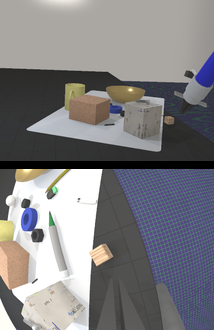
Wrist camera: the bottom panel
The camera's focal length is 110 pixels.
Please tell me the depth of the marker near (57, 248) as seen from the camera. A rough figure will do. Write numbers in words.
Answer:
Twenty centimetres.
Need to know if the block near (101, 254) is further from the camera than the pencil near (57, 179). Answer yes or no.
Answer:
No.
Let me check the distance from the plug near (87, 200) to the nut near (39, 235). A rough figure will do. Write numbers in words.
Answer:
Thirteen centimetres.
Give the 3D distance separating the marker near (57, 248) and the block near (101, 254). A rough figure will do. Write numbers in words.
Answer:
Ten centimetres.
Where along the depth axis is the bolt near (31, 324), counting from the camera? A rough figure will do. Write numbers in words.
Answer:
Twelve centimetres.
